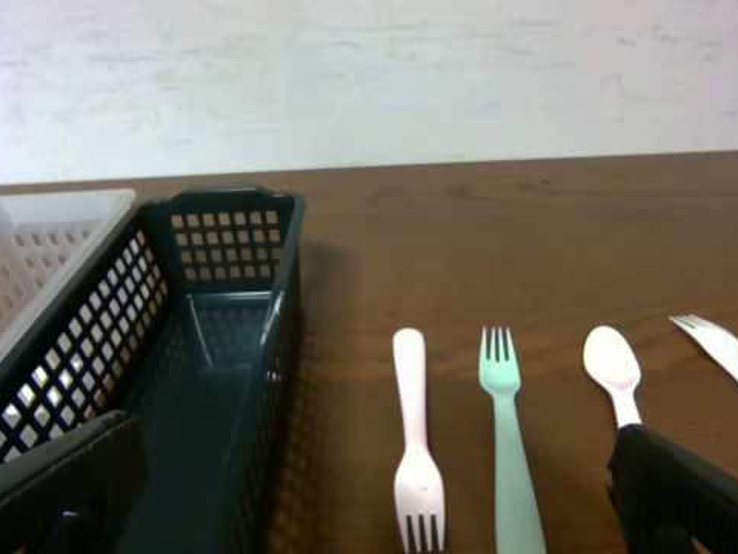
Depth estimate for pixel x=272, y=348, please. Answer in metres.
approx. 0.242 m

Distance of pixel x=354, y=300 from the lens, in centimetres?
approx. 39.7 cm

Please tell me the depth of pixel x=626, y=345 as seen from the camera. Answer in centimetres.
approx. 32.9 cm

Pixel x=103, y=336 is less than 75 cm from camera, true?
yes

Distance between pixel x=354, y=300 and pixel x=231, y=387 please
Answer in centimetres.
approx. 11.7 cm

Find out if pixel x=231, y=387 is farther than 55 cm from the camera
no

